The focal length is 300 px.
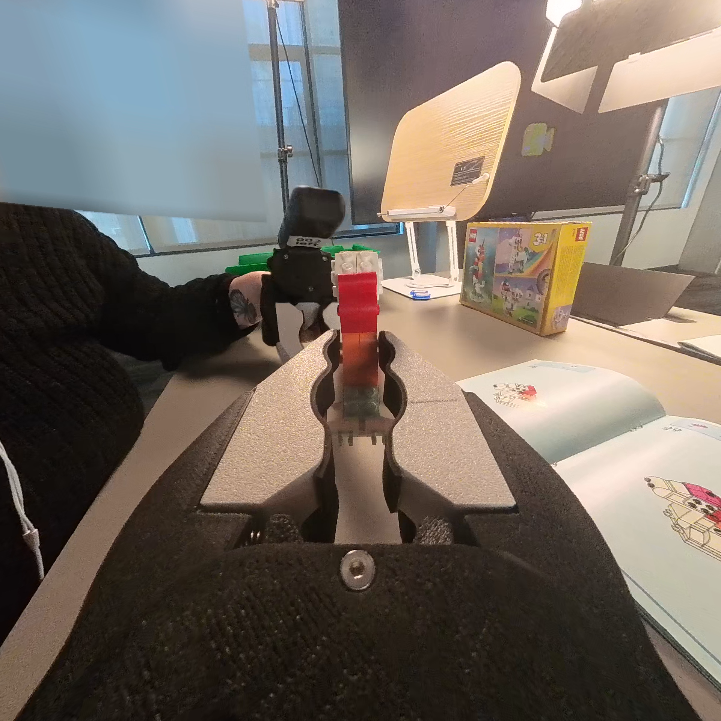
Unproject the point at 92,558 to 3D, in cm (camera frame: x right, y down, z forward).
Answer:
(-15.5, 11.4, 17.4)

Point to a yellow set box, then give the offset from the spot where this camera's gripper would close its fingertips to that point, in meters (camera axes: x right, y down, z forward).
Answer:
[518, 273], offset (0.226, -0.111, 0.278)

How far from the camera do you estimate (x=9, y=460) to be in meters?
0.16

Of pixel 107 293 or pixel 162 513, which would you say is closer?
pixel 162 513

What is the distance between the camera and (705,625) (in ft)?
0.41

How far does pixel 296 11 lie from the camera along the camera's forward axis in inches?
87.56

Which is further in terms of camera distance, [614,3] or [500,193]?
[500,193]

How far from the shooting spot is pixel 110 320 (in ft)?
1.20

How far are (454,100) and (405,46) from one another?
109.1 cm

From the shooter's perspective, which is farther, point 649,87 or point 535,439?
point 649,87

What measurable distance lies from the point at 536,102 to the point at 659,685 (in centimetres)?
210.5

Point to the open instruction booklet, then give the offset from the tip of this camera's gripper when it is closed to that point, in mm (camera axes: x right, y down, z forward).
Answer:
[585,436], offset (169, 71, 73)

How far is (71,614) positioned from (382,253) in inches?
122.50

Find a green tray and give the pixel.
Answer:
[249,261]

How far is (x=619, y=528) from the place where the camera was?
0.16 m

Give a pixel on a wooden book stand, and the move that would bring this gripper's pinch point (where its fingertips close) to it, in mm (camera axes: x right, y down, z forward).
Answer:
(448, 148), offset (173, -399, 436)

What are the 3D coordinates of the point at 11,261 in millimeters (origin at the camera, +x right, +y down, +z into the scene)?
(-260, -74, 226)

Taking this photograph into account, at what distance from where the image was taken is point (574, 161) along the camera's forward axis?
64.20 inches

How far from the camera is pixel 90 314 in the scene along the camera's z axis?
0.29 metres

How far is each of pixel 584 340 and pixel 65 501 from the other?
20.89 inches

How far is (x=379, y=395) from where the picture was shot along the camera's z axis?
0.14m
